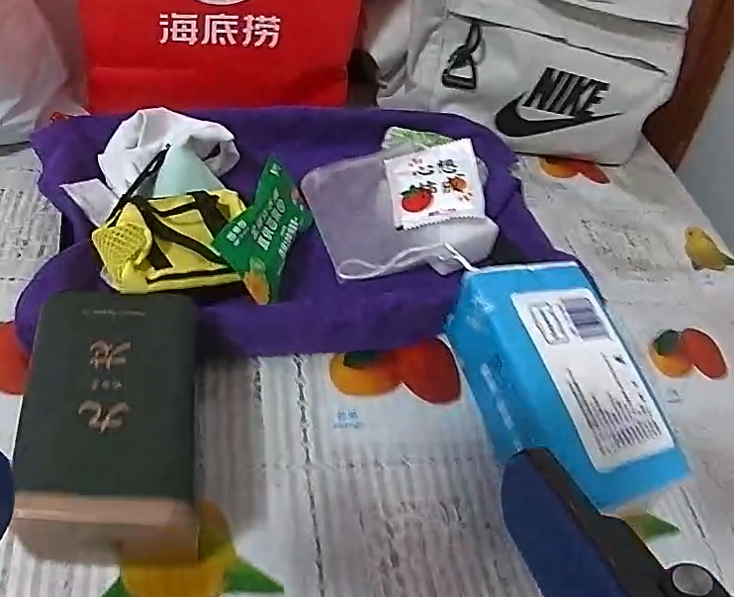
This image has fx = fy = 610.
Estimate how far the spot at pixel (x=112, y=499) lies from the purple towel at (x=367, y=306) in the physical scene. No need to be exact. 181 mm or so.
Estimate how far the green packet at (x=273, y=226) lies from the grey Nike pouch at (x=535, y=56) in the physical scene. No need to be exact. 303 mm or so.
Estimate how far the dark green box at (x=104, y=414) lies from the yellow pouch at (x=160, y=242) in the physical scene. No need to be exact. 136 mm or so.
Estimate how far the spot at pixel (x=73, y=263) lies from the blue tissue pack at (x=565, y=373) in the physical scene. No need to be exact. 274 mm or so.
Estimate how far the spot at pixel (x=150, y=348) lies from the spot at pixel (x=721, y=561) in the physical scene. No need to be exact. 352 mm or so.
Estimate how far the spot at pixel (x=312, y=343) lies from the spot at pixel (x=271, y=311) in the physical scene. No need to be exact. 33 mm or so.
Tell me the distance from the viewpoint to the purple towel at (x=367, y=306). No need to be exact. The depth is 342 mm.
